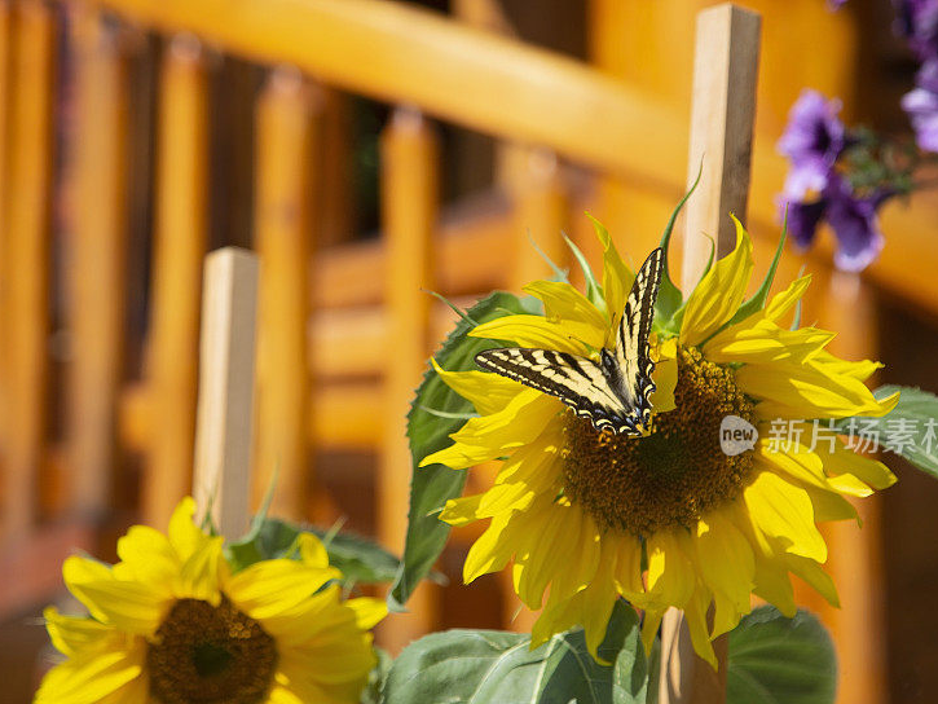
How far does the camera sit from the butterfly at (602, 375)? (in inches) Roughly 37.5 in
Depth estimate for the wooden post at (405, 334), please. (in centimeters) Roughly 254.6 cm
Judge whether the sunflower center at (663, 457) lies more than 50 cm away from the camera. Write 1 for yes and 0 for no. 1
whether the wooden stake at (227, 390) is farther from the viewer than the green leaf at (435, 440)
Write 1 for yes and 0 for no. 1
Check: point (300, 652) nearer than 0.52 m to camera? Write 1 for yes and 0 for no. 0
